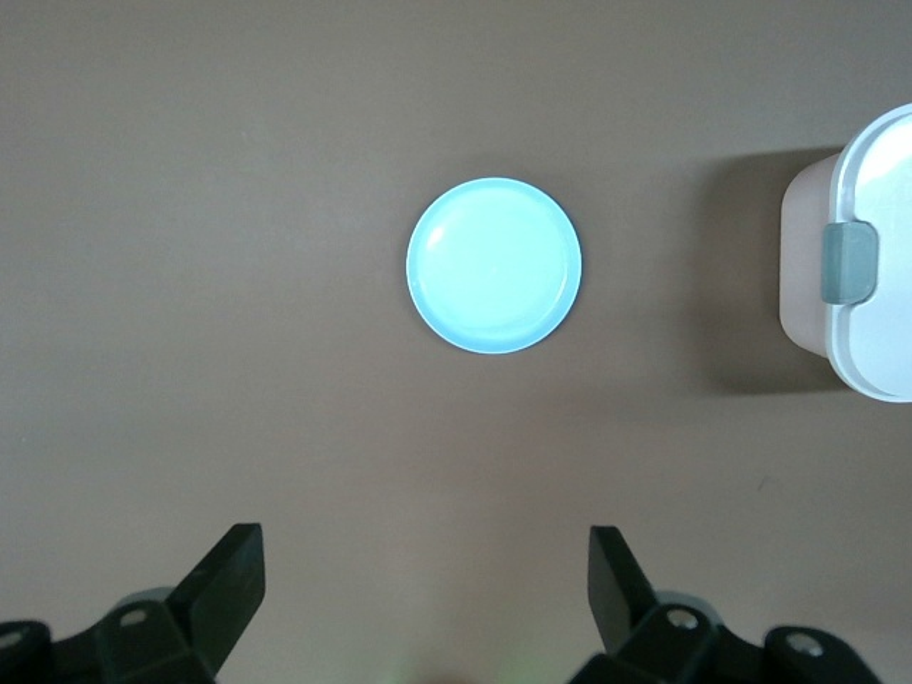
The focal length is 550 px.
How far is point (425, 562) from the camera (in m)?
0.666
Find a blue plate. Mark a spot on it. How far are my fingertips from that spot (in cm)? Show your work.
Where the fingertips would meet: at (425, 557), depth ~ 16.4 cm
Blue plate: at (495, 262), depth ~ 59.6 cm
Forward = object depth - fingertip depth = 59.6 - 16.4 = 43.2 cm
Right of the fingertips ~ 4.8 cm
Down from the fingertips ~ -15.4 cm
Straight-line distance = sqrt(forward**2 + right**2 + down**2) = sqrt(43.2**2 + 4.8**2 + (-15.4)**2) = 46.1 cm
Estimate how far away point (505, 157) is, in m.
0.584
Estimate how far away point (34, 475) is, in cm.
67.3
